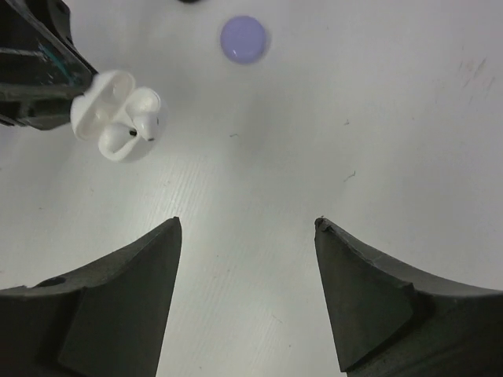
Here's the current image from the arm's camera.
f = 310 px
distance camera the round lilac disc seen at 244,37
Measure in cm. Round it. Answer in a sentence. Relative to the camera, the round lilac disc seen at 244,37 sits at a depth of 32 cm.
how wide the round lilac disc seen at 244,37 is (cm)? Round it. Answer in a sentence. The width across the round lilac disc seen at 244,37 works out to 5 cm.
